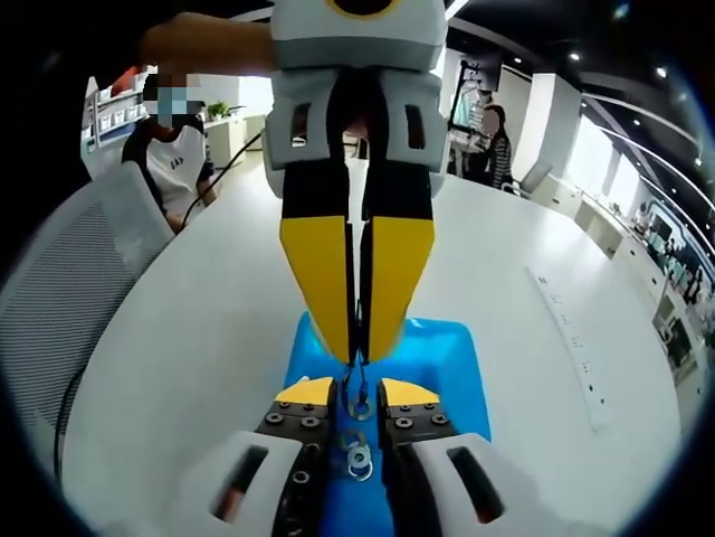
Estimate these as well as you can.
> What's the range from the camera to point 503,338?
217 mm.
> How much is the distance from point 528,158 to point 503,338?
4290 mm.
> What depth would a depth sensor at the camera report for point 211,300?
213 mm.
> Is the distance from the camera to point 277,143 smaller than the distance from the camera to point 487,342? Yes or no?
Yes.
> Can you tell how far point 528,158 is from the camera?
2866 mm.
